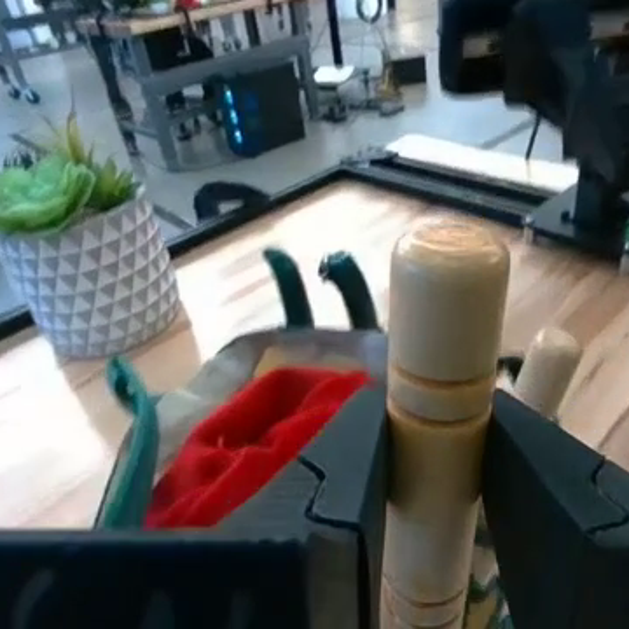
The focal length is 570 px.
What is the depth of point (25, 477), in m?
0.407
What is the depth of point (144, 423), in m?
0.222
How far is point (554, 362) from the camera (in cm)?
19.4
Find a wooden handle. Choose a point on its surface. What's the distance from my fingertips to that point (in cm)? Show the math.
Where the fingertips would meet: at (426, 418), depth: about 11.0 cm
Wooden handle: at (554, 352), depth: about 19.4 cm
Forward = object depth - fingertip depth = 19.4 - 11.0 = 8.4 cm
Right of the fingertips: about 5.2 cm
Down from the fingertips: about -0.8 cm
Distance = sqrt(forward^2 + right^2 + down^2) = sqrt(8.4^2 + 5.2^2 + (-0.8)^2) = 9.9 cm
